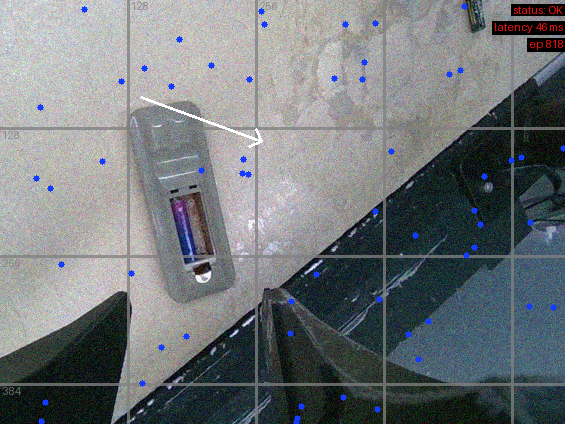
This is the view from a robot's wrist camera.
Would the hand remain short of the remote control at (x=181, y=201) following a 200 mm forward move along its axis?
no
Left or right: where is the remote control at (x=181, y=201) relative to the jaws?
left
